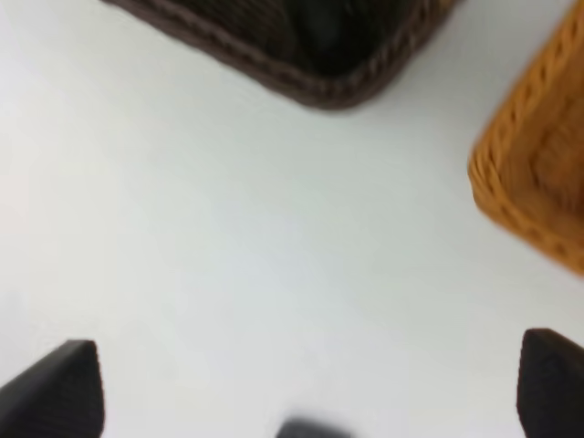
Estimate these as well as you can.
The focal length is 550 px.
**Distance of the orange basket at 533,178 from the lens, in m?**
0.293m

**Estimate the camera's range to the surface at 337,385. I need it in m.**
0.340m

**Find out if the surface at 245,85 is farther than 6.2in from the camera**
yes

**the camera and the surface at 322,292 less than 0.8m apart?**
yes

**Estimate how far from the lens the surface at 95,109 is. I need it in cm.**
37.1cm

